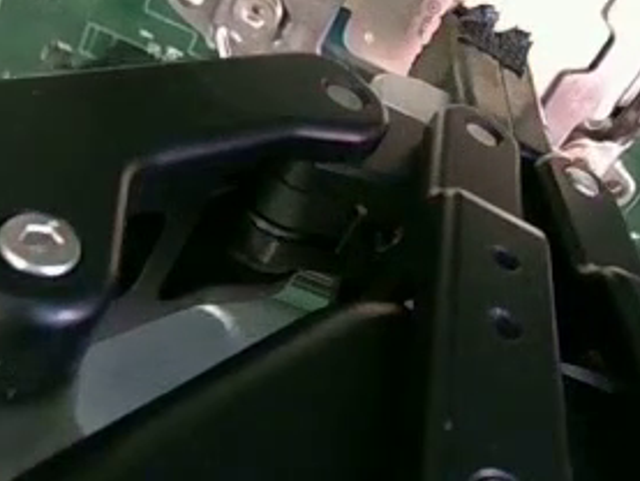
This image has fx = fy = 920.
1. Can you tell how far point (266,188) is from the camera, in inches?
Maybe 4.3 inches.
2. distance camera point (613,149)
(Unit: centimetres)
Point (613,149) sits about 17.6 centimetres away.
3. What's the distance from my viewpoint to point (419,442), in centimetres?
Its depth is about 7.0 centimetres.
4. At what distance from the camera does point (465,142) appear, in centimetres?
Close to 11.9 centimetres.
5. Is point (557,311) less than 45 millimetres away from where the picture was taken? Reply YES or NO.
NO.
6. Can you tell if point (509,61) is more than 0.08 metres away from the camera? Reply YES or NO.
YES.
